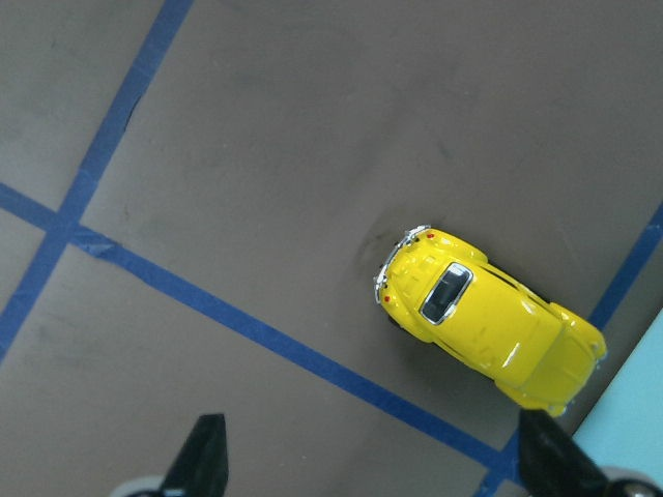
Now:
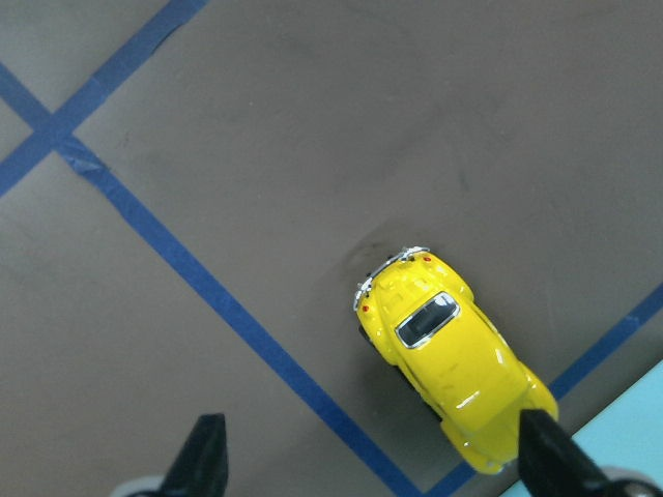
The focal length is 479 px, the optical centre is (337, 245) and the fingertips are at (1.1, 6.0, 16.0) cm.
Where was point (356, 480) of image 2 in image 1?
[433, 457]
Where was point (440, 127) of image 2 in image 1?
[405, 108]
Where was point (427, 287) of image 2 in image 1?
[438, 262]
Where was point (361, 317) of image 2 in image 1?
[386, 307]
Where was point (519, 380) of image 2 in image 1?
[552, 323]
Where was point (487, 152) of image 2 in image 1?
[458, 116]
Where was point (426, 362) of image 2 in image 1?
[457, 333]
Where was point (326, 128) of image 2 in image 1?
[300, 145]
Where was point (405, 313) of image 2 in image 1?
[424, 292]
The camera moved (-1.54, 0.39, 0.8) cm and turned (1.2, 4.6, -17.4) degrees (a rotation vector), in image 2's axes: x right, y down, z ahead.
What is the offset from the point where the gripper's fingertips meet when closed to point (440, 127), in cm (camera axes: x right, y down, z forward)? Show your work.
Match in image 1: (405, 108)
Lens distortion: small
Without the rotation = (405, 108) rotated by (-1.2, -4.6, 17.4) degrees = (402, 140)
Disparity in x = 402 - 440 = -38 px
Pixels from centre = 402 - 337 = 65 px
Depth = (focal length * move right - pixels from centre * move ahead) / disparity = (479 * (-1.54) - 65 * 0.8) / (-38) = (-737.66 - 52) / (-38) = -789.66 / (-38) = 20.8 cm
Right of the camera = (x - centre x) * depth / focal length = (440 - 337) * 20.8 / 479 = 4.5 cm
Down from the camera = (y - centre y) * depth / focal length = (127 - 245) * 20.8 / 479 = -5.1 cm
From the fingertips = (right, down, depth) - fingertips = (4.5, -5.1, 20.8) - (1.1, 6.0, 16.0) = (3.4, -11.1, 4.8) cm
Is that point where the fingertips would close? no
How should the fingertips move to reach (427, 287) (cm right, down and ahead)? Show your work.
Match in image 1: (438, 262)
Lens distortion: small
Without the rotation = (438, 262) rotated by (-1.2, -4.6, 17.4) degrees = (388, 295)
Disparity in x = 388 - 427 = -39 px
Pixels from centre = 388 - 337 = 51 px
Depth = (focal length * move right - pixels from centre * move ahead) / disparity = (479 * (-1.54) - 51 * 0.8) / (-39) = (-737.66 - 40.8) / (-39) = -778.46 / (-39) = 20.0 cm
Right of the camera = (x - centre x) * depth / focal length = (427 - 337) * 20.0 / 479 = 3.8 cm
Down from the camera = (y - centre y) * depth / focal length = (287 - 245) * 20.0 / 479 = 1.8 cm
From the fingertips = (right, down, depth) - fingertips = (3.8, 1.8, 20.0) - (1.1, 6.0, 16.0) = (2.7, -4.2, 4.0) cm
Is that point where the fingertips would close? no
